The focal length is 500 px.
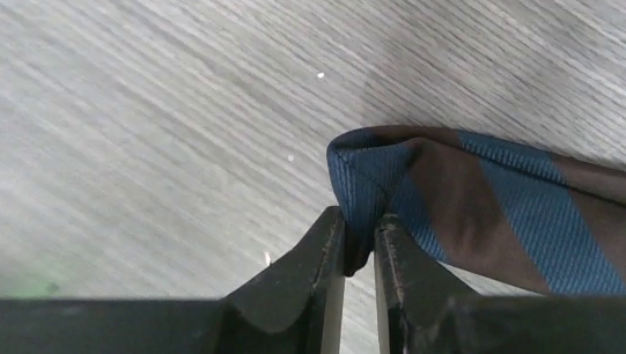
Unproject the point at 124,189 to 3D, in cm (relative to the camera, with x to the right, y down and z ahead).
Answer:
(-7.0, 0.4, 19.5)

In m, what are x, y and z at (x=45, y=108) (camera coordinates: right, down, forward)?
(-0.096, -0.025, 0.192)

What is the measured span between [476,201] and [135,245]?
0.133 metres

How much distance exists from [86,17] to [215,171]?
0.066 meters

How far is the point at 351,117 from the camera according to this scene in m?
0.155

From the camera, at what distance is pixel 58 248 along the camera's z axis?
0.219 m

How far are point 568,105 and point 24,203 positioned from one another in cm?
20.6

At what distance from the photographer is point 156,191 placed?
19.1cm

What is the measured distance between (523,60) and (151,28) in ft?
0.380

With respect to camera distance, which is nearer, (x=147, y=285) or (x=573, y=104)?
(x=573, y=104)

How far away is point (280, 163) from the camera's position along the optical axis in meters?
0.170

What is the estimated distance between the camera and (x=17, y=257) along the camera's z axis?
0.228m

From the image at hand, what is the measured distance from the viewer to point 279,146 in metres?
0.167

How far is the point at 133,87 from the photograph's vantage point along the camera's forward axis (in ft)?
0.578

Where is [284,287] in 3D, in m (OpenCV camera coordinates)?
(-0.005, 0.019, 0.087)

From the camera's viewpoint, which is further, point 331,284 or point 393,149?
point 393,149

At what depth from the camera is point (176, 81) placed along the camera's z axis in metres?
0.170

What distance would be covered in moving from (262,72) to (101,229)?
0.098 meters

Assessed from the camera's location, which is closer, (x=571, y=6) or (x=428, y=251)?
(x=571, y=6)

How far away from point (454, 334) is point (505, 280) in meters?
0.130

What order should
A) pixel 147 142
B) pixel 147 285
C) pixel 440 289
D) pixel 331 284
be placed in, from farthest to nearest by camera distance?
pixel 147 285
pixel 147 142
pixel 331 284
pixel 440 289

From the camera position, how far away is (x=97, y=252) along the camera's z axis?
21.3cm

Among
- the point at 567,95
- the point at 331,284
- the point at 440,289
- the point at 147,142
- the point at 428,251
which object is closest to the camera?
the point at 440,289
